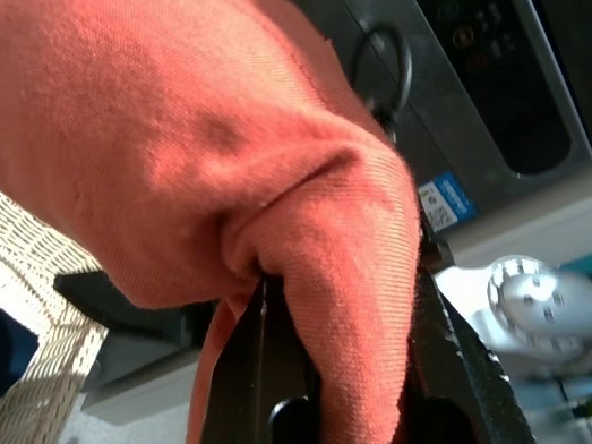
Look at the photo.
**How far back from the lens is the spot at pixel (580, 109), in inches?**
roughly 14.4 in

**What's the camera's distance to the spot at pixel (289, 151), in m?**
roughly 0.088 m

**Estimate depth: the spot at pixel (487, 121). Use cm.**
roughly 37.7 cm

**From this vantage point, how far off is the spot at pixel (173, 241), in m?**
roughly 0.097 m

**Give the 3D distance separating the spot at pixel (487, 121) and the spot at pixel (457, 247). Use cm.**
roughly 14.2 cm

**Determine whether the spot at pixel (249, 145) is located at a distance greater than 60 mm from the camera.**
yes

